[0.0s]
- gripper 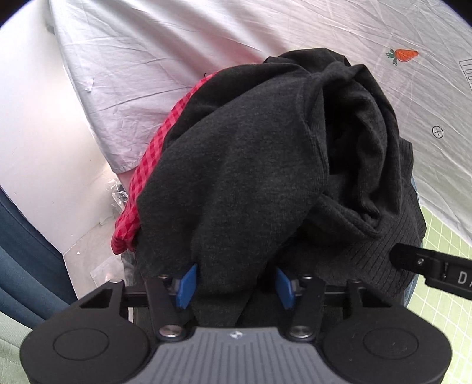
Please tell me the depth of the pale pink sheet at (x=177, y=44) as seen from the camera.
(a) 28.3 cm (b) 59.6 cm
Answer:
a
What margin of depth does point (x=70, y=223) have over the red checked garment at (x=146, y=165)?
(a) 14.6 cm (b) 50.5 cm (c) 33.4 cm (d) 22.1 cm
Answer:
a
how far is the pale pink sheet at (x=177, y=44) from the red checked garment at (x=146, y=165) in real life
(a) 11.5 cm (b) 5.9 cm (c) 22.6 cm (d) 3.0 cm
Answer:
c
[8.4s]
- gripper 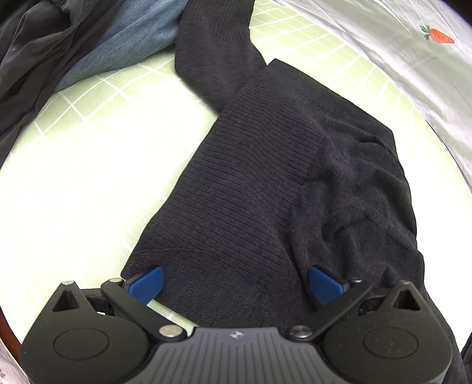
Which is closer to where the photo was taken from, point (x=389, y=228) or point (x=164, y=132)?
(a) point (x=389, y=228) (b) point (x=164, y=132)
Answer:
a
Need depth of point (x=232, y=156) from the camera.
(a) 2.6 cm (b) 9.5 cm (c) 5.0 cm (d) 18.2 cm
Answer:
d
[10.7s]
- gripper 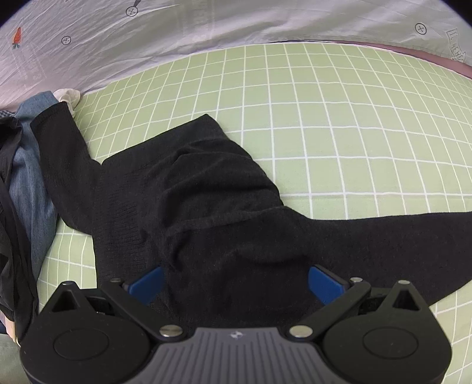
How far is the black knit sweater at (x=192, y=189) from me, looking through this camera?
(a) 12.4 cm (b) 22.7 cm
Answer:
b
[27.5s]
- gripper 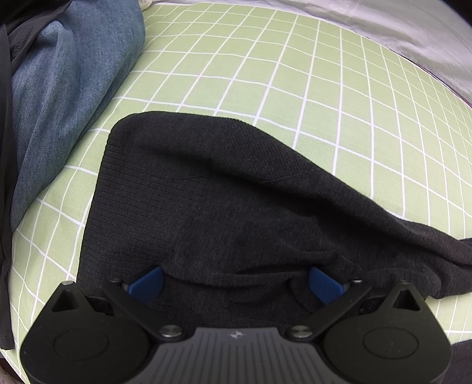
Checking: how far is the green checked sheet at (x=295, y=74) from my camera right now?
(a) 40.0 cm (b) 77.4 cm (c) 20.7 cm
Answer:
c
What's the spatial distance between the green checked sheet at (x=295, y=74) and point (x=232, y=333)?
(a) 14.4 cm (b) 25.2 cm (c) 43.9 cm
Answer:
b
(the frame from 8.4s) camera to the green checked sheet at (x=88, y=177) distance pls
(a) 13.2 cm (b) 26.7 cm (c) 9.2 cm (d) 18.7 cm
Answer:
d
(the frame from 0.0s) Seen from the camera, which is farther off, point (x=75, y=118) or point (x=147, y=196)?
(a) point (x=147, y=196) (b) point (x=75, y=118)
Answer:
b
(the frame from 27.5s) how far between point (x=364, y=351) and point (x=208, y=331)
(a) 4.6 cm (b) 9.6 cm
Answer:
a
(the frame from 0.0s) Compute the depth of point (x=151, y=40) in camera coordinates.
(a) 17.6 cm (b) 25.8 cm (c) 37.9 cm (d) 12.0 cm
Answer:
b
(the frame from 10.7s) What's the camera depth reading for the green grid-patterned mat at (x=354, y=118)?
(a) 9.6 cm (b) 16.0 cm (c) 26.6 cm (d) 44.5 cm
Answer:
c
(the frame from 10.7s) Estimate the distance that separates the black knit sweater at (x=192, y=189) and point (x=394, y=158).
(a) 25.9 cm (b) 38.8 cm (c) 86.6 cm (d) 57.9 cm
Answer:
a
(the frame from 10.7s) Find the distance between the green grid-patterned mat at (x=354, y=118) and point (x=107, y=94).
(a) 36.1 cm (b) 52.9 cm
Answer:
b
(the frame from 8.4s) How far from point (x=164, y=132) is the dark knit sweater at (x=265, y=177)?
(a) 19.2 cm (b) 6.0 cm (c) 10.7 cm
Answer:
c
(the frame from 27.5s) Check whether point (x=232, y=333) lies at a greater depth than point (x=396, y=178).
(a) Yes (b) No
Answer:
b
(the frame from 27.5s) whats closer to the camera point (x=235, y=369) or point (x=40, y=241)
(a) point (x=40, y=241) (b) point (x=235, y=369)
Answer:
b
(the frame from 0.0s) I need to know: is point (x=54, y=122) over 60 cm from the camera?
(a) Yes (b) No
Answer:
b
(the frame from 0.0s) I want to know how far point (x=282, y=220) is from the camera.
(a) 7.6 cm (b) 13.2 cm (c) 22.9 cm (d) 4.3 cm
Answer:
b
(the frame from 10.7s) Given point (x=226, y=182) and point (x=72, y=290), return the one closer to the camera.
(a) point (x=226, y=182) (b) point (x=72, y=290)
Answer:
b
